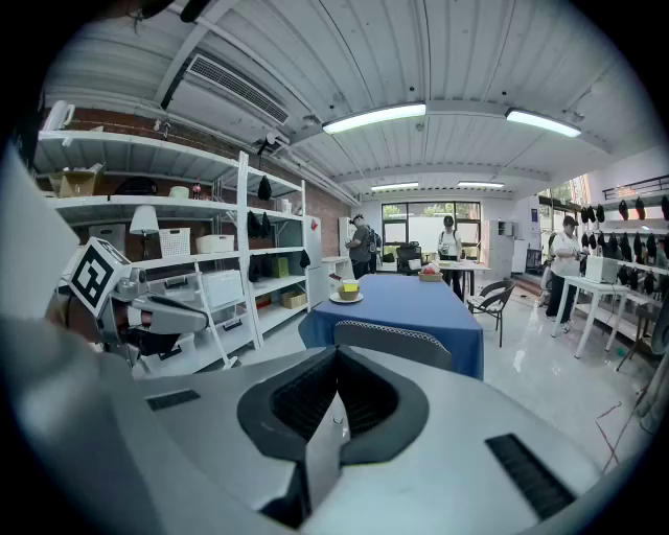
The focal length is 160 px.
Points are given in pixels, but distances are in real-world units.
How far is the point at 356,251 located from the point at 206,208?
7.506 feet

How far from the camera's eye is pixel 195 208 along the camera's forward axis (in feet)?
3.277

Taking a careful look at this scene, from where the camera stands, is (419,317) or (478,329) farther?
(419,317)

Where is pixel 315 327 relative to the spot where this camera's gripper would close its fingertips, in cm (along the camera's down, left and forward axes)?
(18.6, 8.3, 49.8)

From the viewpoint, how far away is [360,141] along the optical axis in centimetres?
237.4

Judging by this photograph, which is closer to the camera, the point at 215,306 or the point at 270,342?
the point at 215,306

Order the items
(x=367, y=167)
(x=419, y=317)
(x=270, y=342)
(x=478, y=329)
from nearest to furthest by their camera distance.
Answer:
(x=478, y=329), (x=419, y=317), (x=270, y=342), (x=367, y=167)

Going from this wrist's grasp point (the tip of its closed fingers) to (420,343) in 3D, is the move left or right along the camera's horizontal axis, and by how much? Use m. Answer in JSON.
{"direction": "right", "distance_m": 0.219}

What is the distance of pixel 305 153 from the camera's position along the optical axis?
105.75 inches

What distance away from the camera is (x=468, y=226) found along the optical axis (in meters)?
4.340

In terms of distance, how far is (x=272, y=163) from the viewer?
2327 millimetres

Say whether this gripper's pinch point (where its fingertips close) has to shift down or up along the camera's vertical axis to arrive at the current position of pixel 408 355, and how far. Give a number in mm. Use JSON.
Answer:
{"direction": "down", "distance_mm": 186}

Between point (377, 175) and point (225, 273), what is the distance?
12.429ft

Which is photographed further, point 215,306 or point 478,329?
point 215,306

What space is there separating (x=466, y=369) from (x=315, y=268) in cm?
237.4

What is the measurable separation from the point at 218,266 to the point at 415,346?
204.1 cm

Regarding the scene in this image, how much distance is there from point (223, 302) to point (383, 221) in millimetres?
5494

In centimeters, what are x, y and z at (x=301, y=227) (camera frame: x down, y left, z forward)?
(-59.4, 52.7, 223.7)

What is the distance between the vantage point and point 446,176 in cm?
344.4

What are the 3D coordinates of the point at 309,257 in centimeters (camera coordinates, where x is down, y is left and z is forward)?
(-16.0, 43.0, 242.3)

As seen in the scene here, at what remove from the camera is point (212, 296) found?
103.5cm

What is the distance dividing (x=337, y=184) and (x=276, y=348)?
12.885 ft

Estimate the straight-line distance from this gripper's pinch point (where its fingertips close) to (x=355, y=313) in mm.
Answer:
482

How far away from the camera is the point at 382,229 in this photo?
5525 mm

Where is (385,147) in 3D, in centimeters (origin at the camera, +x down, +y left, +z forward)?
(-230.6, -91.1, 253.8)

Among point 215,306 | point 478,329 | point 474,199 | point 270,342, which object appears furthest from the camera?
point 474,199

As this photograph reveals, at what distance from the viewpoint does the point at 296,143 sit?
80.93 inches
